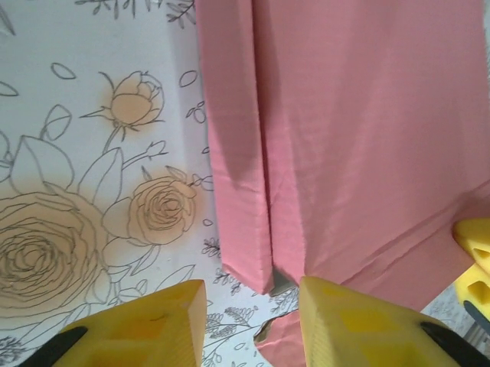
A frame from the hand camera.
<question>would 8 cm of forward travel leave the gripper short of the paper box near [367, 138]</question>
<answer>nope</answer>
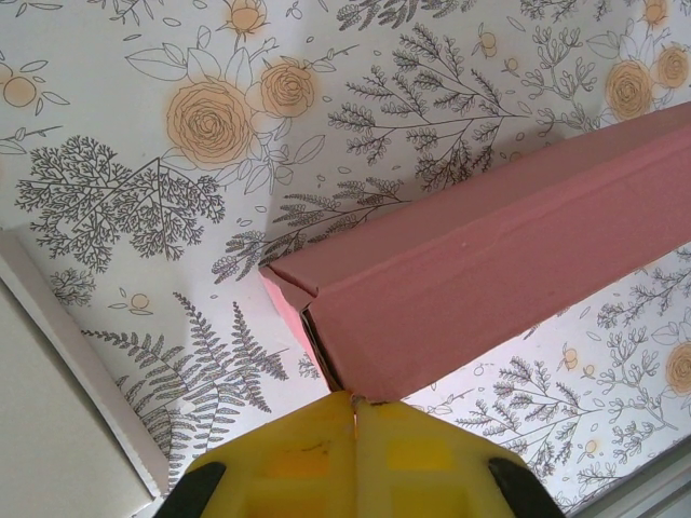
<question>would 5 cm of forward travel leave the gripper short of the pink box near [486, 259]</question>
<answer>nope</answer>
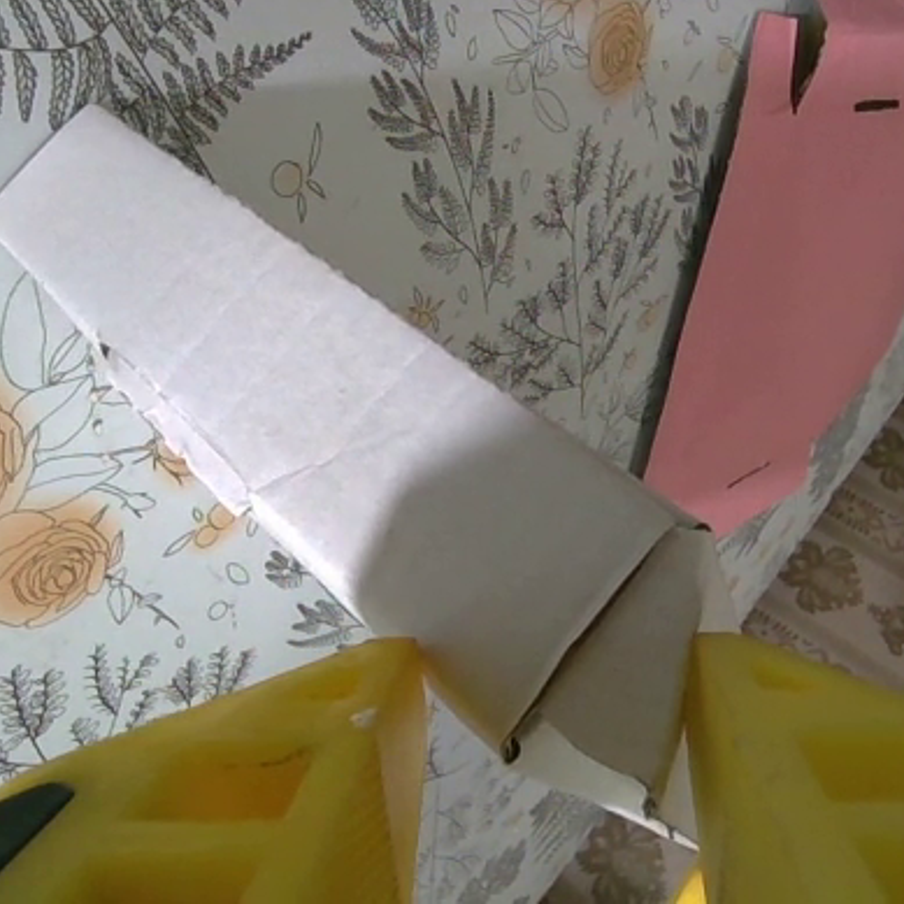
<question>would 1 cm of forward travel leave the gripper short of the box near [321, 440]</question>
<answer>yep</answer>
